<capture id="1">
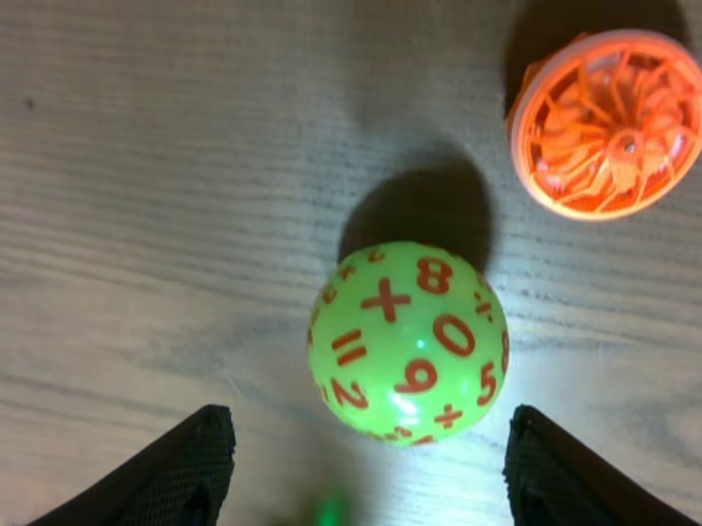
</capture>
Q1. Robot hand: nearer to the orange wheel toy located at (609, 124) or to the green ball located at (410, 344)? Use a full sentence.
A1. Among the orange wheel toy located at (609, 124) and the green ball located at (410, 344), the end effector's fingertips are closer to the green ball.

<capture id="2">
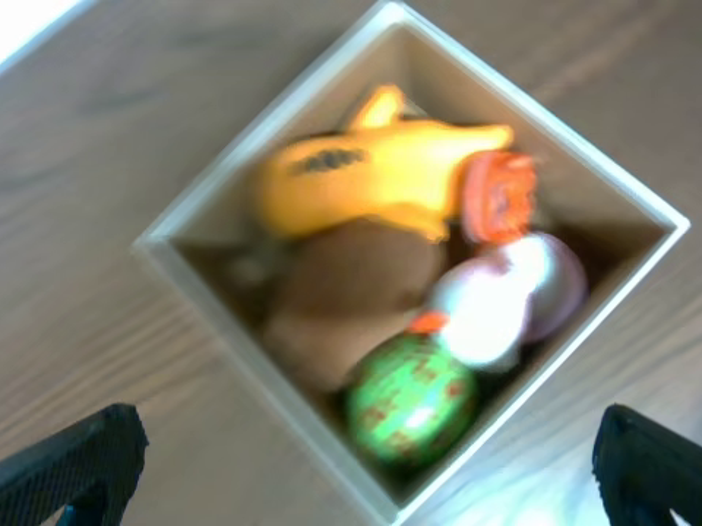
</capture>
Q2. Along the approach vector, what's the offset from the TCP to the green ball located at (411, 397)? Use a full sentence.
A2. Measured along the approach axis, the fingertips are short of the green ball located at (411, 397) by 10.6 centimetres.

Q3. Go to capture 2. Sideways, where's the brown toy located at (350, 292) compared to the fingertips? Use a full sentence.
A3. Centering the tool tip on the brown toy located at (350, 292) calls for a sideways translation of 0.5 centimetres left.

